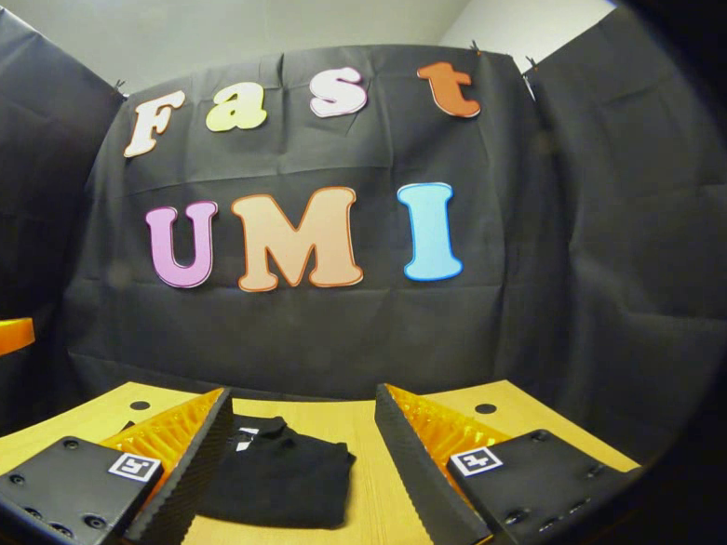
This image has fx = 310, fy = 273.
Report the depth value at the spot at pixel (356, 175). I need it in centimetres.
84.8 centimeters.

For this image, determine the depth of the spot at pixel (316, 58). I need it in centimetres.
88.9 centimeters.

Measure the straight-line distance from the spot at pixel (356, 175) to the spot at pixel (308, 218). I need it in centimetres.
20.0 centimeters.

